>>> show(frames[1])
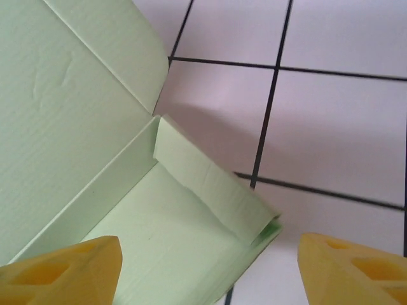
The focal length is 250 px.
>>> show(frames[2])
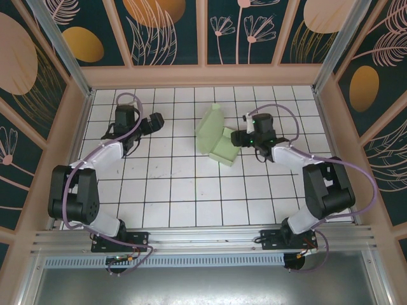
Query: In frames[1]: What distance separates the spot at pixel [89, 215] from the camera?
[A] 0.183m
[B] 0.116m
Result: A
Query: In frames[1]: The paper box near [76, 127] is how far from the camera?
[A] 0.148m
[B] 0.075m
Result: A
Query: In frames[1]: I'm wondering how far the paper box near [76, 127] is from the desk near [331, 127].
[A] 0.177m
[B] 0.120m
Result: A
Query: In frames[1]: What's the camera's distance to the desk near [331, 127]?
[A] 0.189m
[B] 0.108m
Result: A
